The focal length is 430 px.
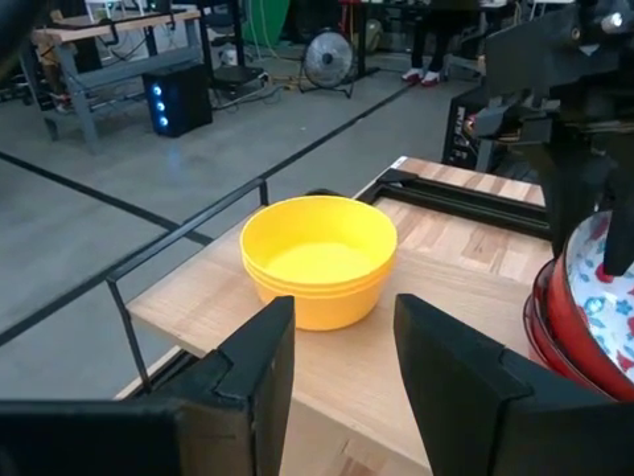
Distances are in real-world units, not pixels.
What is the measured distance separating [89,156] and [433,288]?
10.934ft

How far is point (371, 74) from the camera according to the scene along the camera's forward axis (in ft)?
15.70

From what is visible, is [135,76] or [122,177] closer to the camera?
[122,177]

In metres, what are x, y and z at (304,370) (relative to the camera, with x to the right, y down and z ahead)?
(-0.009, 0.092, 0.294)

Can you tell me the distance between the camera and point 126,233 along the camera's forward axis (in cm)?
226.9

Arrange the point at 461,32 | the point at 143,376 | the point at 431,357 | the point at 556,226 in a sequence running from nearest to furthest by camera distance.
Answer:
the point at 431,357, the point at 556,226, the point at 143,376, the point at 461,32

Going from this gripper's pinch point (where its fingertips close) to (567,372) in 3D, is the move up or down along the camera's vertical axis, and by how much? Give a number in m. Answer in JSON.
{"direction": "down", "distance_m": 0.047}

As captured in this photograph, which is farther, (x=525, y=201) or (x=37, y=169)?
(x=37, y=169)

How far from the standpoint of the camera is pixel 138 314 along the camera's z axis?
0.34 m

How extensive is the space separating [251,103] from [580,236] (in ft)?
13.32

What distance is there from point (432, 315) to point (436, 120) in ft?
12.13

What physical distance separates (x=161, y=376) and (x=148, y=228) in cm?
201.9

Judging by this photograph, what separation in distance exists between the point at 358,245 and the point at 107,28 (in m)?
3.29

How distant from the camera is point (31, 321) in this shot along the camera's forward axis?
5.679 feet

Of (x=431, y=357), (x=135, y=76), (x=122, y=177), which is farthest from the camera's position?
(x=135, y=76)

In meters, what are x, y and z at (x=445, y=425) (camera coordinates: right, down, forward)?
(0.023, 0.034, 0.078)

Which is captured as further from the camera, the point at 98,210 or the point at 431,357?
the point at 98,210

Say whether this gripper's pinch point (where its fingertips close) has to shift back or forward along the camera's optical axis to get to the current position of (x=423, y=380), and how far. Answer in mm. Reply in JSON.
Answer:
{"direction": "back", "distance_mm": 22}

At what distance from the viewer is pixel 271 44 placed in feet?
18.38

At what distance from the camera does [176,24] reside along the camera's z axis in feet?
11.75

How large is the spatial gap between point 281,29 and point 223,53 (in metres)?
1.20

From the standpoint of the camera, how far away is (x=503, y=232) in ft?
2.27

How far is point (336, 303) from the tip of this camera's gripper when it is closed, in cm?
18.7

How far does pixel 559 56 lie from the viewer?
0.20 meters

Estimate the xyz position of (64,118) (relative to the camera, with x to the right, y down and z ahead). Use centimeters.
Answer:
(-199.5, -94.2, 331.9)

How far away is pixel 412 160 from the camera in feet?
3.00

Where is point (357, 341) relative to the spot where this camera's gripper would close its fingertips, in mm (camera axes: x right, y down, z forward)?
(21, 56, 205)
